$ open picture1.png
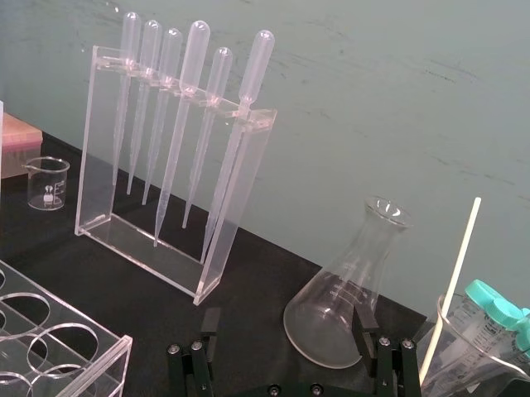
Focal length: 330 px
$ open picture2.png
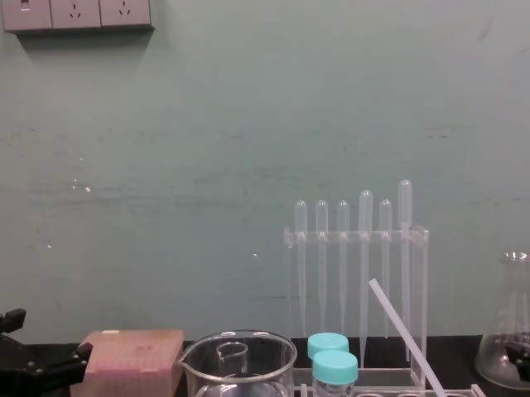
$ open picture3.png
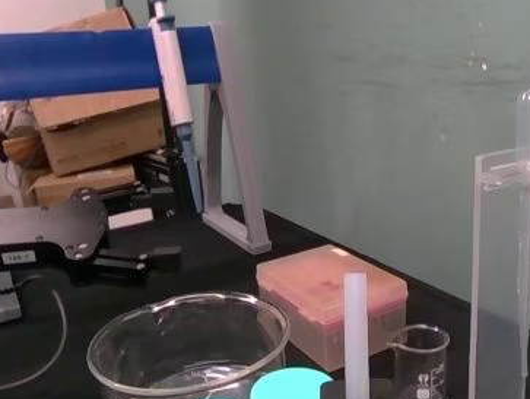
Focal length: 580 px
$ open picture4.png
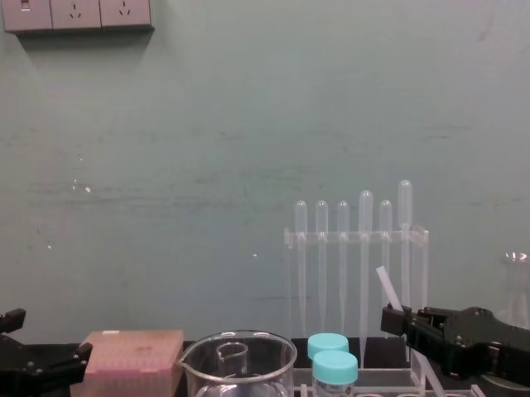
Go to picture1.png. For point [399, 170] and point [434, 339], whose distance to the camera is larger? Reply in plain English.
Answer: Point [399, 170] is further away.
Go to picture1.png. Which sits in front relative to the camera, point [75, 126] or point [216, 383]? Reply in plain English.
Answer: Point [216, 383] is in front.
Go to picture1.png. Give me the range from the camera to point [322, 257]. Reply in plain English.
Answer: Around 71.1 cm.
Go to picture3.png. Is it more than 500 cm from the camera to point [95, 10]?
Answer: No.
